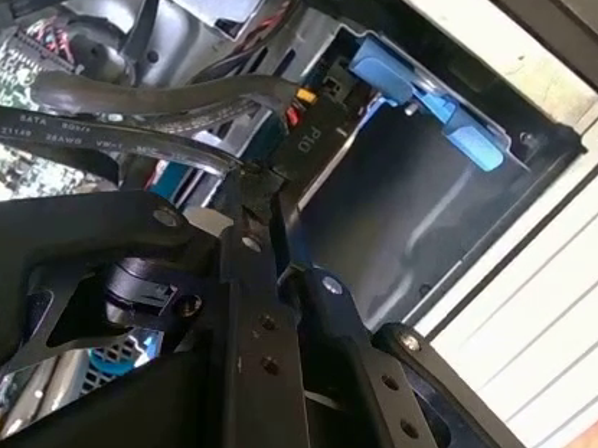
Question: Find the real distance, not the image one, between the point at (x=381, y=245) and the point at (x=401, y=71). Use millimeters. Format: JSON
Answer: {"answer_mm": 82}

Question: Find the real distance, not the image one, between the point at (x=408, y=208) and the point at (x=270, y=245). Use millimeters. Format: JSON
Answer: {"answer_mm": 104}

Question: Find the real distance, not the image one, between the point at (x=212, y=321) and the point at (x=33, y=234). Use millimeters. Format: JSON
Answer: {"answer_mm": 31}

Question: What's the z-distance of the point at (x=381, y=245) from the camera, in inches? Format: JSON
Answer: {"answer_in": 8.4}

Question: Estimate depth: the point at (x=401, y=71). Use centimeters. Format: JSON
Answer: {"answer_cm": 14.7}

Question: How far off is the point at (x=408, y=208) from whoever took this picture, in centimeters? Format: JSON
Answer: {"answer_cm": 21.4}

